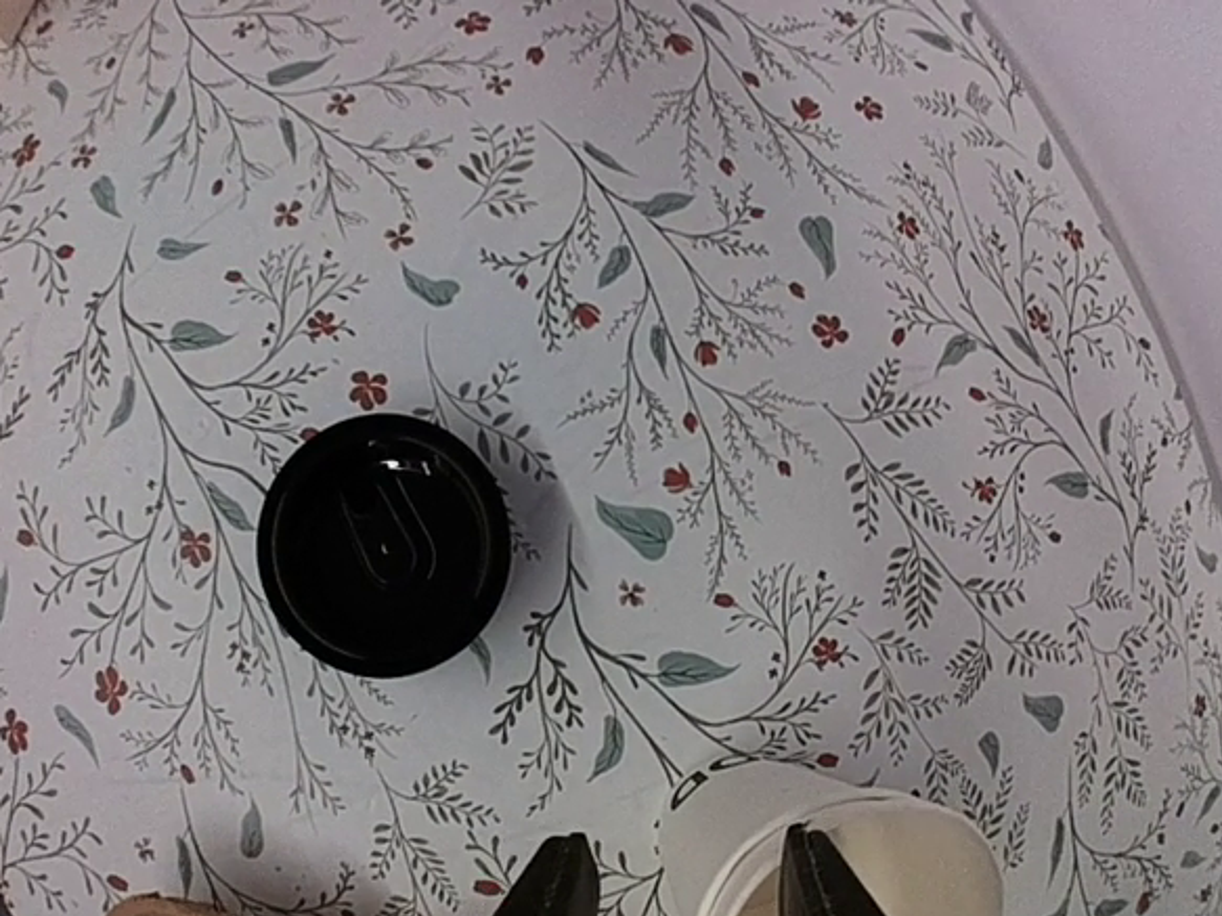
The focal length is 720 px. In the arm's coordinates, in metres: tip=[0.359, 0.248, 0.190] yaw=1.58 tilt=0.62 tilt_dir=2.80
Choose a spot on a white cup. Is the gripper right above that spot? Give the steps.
White cup: at (919, 858)
Where the gripper would land: (571, 697)
Error right in the picture ≈ 0.082 m
Error up in the picture ≈ -0.037 m
Picture right, in the arm's axes = (cos(yaw), sin(yaw)) = (cos(1.58), sin(1.58)) = (-0.009, 1.000)
Picture up, in the arm's axes = (-sin(yaw), cos(yaw)) = (-1.000, -0.009)
Move = error right × picture right + error up × picture up = 0.082 × (-0.009, 1.000) + (-0.037) × (-1.000, -0.009) = (0.036, 0.082) m
Target = tip + move = (0.359, 0.248) + (0.036, 0.082) = (0.395, 0.330) m
Length of the move = √(0.036² + 0.082²) = 0.090 m
Lined up (within 0.02 m)? 0.090 ≥ 0.02, so no
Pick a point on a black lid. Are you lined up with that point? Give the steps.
Black lid: at (384, 539)
Where the gripper would land: (571, 697)
Error right in the picture ≈ -0.068 m
Error up in the picture ≈ 0.059 m
Picture right, in the arm's axes = (cos(yaw), sin(yaw)) = (cos(1.58), sin(1.58)) = (-0.009, 1.000)
Picture up, in the arm's axes = (-sin(yaw), cos(yaw)) = (-1.000, -0.009)
Move = error right × picture right + error up × picture up = -0.068 × (-0.009, 1.000) + 0.059 × (-1.000, -0.009) = (-0.058, -0.069) m
Target = tip + move = (0.359, 0.248) + (-0.058, -0.069) = (0.301, 0.179) m
Length of the move = √((-0.058)² + (-0.069)²) = 0.090 m
Lined up (within 0.02 m)? 0.090 ≥ 0.02, so no
